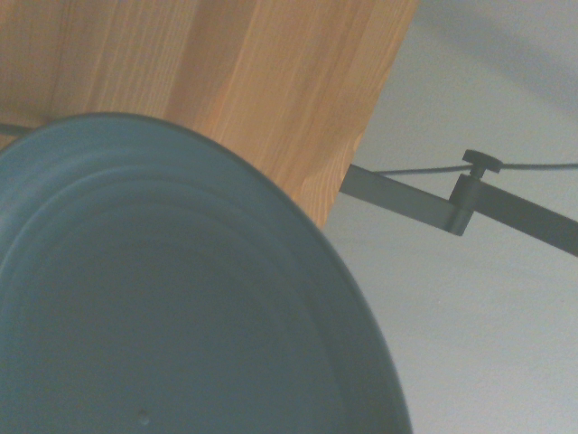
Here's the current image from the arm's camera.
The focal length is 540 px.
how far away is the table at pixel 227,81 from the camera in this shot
31.2 cm

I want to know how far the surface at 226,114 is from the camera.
32.0 cm

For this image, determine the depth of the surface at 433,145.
69.2 cm

